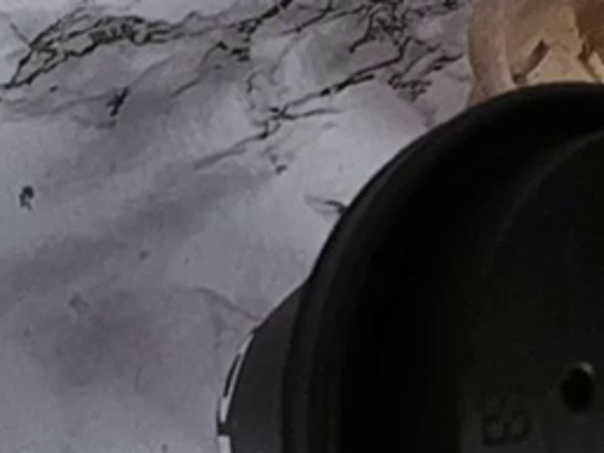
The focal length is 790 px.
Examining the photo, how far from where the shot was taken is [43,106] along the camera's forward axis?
185mm

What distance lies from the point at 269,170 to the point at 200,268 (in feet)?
0.10

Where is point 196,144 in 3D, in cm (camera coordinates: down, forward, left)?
(-2.1, 19.5, 2.6)

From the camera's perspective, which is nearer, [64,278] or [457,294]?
[457,294]

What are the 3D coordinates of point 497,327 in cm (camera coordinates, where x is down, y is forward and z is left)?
(0.9, 7.0, -1.8)

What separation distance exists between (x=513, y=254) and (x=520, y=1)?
0.13 meters

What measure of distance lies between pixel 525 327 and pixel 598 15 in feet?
0.64

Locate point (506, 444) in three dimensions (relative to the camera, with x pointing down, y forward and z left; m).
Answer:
(0.019, 0.068, -0.018)

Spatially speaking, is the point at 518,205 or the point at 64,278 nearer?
the point at 518,205

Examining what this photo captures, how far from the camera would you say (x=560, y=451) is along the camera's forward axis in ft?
0.23

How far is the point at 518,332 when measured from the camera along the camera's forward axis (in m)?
0.07

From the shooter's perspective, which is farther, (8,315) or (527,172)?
(8,315)

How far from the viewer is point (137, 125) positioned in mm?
192

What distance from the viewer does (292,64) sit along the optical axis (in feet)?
0.69

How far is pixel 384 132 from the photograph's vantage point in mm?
213

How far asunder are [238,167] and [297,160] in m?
0.02

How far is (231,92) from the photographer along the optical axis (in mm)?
202

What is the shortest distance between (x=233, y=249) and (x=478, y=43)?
0.08 metres

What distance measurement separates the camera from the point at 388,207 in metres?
0.08

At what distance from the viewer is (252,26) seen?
0.683ft
